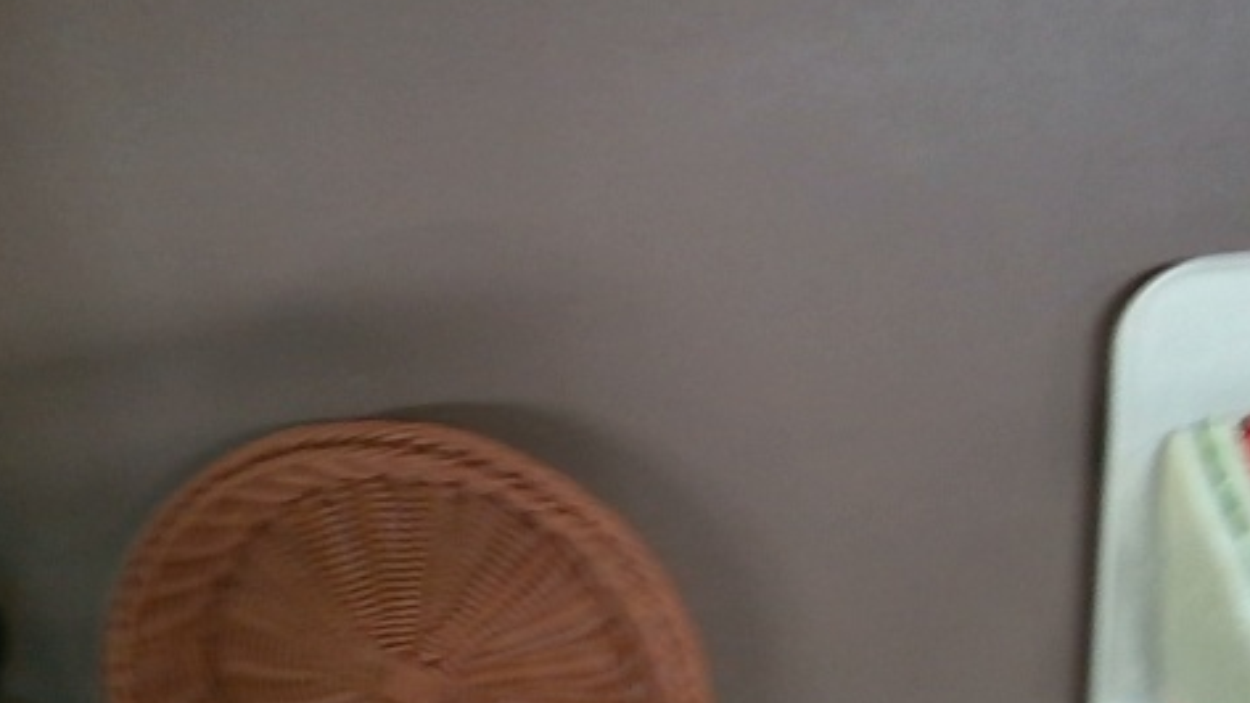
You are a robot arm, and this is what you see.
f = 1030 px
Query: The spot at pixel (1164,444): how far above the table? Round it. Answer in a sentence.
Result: Its height is 0 inches.
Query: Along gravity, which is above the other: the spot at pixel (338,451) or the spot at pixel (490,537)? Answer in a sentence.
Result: It's the spot at pixel (338,451).
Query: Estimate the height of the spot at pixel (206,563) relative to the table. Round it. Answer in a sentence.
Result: Its height is 1 inch.
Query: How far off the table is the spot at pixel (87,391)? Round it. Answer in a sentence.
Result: It's 0 inches up.
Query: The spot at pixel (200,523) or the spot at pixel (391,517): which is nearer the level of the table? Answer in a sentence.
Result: It's the spot at pixel (391,517).
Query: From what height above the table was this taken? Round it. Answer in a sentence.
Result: The camera is at 18 inches.
